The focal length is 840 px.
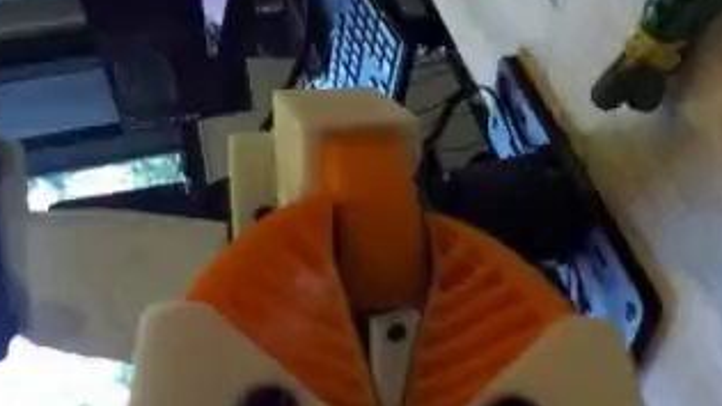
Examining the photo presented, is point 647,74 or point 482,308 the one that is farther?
point 647,74

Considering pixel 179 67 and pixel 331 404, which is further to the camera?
pixel 179 67

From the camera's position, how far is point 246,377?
0.153 m

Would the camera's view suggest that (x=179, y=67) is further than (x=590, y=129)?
Yes

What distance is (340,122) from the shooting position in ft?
0.635

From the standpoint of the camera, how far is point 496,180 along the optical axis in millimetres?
461

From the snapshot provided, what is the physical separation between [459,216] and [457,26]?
226mm

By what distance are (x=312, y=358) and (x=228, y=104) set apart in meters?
2.180

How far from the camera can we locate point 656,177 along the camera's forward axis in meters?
0.383

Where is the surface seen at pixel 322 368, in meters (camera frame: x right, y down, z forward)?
(-0.007, 0.031, 0.158)

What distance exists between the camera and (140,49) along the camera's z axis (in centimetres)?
209.7

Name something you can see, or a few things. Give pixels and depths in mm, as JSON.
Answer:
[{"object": "orange wedge", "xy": [374, 223], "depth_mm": 187}]

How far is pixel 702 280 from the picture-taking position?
0.363m

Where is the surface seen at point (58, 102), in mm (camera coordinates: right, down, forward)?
(-1120, -375, 3129)

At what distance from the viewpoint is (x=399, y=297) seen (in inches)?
7.19

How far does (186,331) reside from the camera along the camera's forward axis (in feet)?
0.535

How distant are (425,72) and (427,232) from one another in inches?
25.67

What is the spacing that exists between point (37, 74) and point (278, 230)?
3173 millimetres
